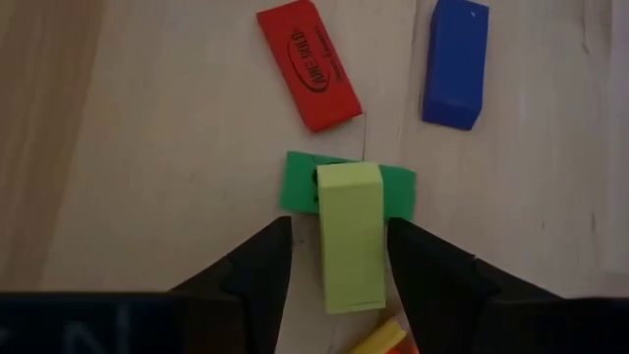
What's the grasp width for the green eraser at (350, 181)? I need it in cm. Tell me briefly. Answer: The real-world width of the green eraser at (350, 181) is close to 1.9 centimetres.
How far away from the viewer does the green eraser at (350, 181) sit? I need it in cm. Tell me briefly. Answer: The green eraser at (350, 181) lies at roughly 9.7 centimetres from the camera.
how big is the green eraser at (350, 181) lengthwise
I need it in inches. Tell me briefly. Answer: The estimate for the length of the green eraser at (350, 181) is 1.8 inches.
